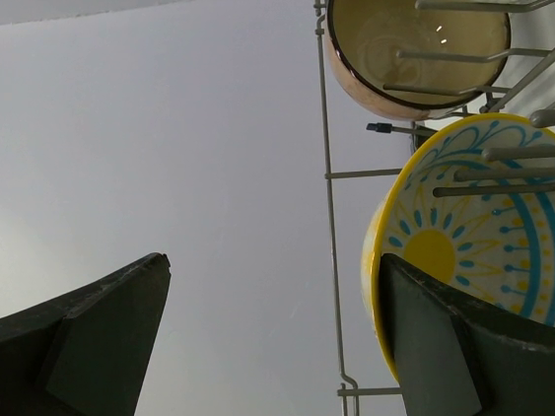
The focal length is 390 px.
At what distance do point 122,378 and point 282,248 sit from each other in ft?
1.600

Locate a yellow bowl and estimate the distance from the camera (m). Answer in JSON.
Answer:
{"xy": [478, 240], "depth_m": 0.199}

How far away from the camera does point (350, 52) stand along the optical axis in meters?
0.283

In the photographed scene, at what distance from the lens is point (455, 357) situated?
3.02 inches

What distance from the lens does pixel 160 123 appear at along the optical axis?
66.5cm

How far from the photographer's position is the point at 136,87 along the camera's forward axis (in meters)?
0.684

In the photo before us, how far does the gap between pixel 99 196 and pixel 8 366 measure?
635 mm

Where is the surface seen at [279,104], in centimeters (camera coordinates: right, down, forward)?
(0.3, -17.3, 64.8)

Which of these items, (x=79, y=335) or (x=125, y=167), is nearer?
(x=79, y=335)

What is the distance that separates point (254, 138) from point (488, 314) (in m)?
0.580

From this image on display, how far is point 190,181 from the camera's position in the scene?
0.636 meters

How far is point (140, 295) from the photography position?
124mm

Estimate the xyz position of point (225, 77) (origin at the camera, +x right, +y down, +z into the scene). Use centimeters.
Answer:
(-9.0, -22.5, 67.0)

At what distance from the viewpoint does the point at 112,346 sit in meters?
0.104

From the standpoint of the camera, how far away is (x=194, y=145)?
2.131 ft

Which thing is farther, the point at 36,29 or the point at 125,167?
the point at 36,29

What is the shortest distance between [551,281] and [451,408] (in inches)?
5.98

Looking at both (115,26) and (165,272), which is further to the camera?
(115,26)
